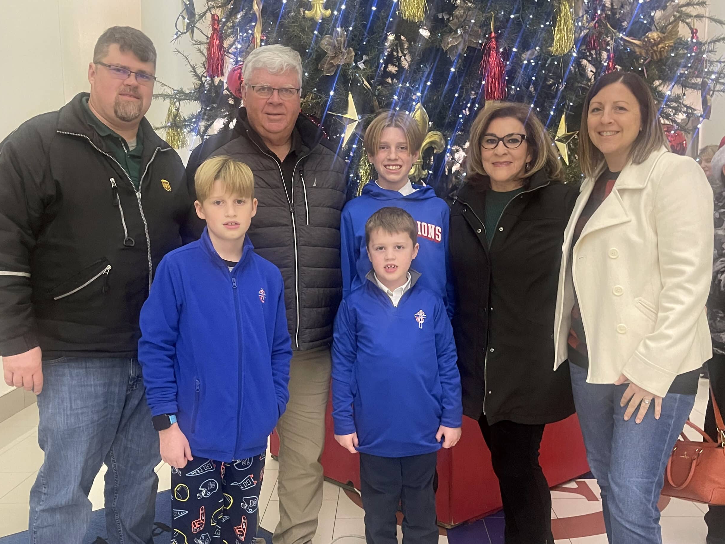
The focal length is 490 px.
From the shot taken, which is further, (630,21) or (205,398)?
(630,21)

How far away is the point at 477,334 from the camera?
1.59m

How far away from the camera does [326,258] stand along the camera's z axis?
69.7 inches

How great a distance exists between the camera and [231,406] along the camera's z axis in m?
1.44

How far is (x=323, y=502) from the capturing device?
7.83ft

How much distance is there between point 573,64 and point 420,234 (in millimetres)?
1378

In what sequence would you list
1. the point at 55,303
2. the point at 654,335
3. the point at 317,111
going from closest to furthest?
the point at 654,335 → the point at 55,303 → the point at 317,111

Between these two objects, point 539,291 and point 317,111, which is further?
point 317,111

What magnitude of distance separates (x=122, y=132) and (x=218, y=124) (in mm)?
1137

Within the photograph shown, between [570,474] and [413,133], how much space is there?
6.35ft

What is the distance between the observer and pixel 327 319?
1.79 metres

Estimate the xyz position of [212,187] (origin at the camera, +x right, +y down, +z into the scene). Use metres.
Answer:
(-0.45, -0.26, 1.47)

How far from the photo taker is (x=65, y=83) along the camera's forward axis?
386 cm

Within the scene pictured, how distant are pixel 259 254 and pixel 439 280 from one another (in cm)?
63

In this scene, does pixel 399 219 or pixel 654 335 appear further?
pixel 399 219

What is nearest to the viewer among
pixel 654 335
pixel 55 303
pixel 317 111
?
pixel 654 335

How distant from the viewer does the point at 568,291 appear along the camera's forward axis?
1444mm

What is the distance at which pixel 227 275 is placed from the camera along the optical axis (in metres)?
1.49

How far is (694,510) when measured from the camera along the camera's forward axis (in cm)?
226

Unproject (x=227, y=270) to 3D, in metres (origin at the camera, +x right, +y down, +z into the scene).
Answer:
(-0.41, 0.00, 1.49)

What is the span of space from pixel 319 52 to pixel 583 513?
2.43 metres

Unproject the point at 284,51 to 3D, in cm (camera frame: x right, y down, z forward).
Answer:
(-28, -80, 177)

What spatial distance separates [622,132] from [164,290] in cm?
137
